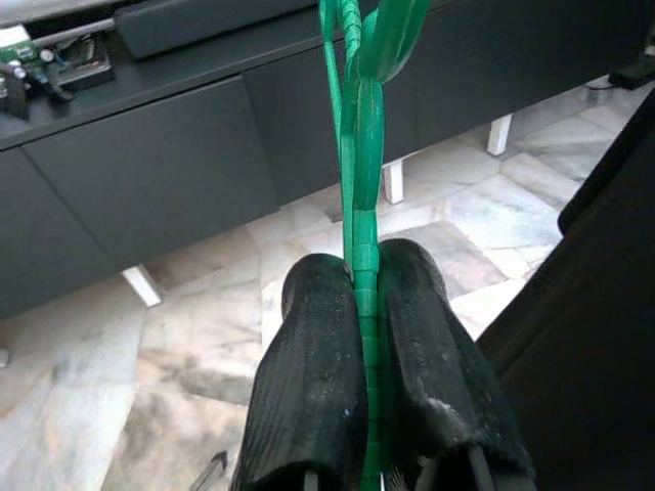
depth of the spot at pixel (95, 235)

32.0 in.

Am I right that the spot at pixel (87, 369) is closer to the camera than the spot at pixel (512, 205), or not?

yes

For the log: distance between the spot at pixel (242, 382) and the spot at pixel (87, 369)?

They're about 15.3 in apart.

